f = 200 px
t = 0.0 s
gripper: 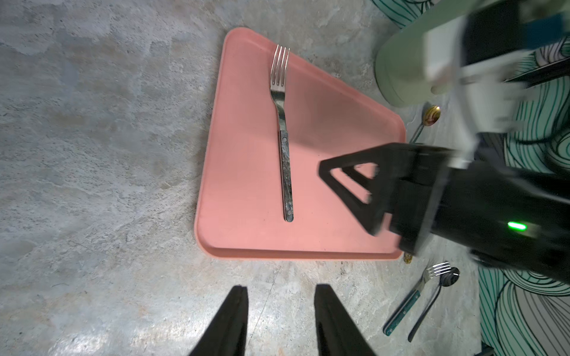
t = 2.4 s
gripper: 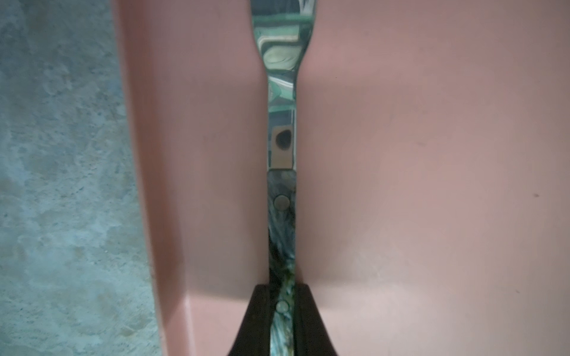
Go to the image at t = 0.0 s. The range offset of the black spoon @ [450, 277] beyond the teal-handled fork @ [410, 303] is 0.074m.
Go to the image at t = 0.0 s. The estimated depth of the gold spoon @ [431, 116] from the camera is 0.470m.
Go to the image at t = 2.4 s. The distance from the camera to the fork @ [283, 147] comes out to 0.081m.
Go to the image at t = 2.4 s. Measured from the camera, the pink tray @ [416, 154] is 0.081m away.
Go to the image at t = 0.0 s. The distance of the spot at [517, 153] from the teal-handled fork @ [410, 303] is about 0.572m.
